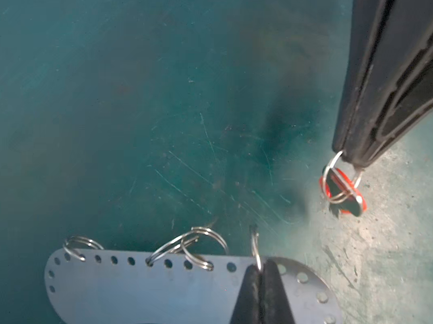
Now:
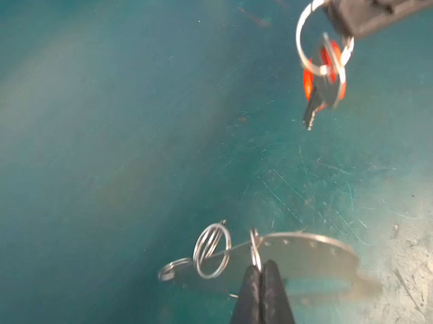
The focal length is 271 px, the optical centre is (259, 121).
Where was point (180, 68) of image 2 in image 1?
[18, 26]
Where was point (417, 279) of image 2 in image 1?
[349, 252]
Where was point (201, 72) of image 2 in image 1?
[53, 29]
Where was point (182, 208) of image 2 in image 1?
[38, 230]
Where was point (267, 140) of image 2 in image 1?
[157, 114]
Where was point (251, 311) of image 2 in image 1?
on the gripper
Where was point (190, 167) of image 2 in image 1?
[46, 170]
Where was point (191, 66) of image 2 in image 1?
[36, 22]
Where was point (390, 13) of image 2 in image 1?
moved
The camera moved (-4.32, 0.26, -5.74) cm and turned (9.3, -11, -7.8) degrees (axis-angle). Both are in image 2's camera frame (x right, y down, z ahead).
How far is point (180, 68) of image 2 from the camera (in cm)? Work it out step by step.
Same point in image 1: (18, 26)
Lens distortion: small, but non-square pixels can throw off triangulation
Depth ≈ 30.9 cm
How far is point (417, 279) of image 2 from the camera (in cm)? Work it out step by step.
Same point in image 1: (349, 252)
Lens distortion: small, but non-square pixels can throw off triangulation
Depth ≈ 20.1 cm
